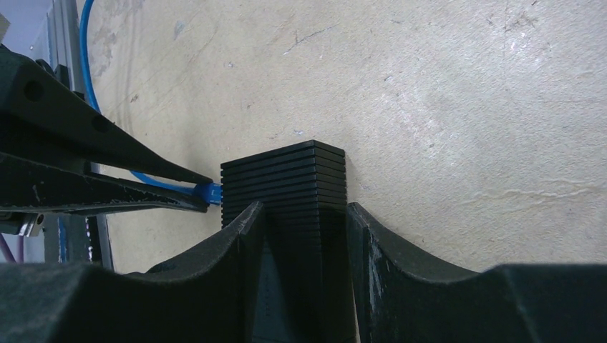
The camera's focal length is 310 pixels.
The distance between the lens and the blue plug at pixel <209, 191> is 196 millimetres.
From the viewpoint of this photo, the switch at pixel <286, 175> is 147 millimetres away.
The distance from the camera to the spot at pixel <132, 73> is 330 millimetres.
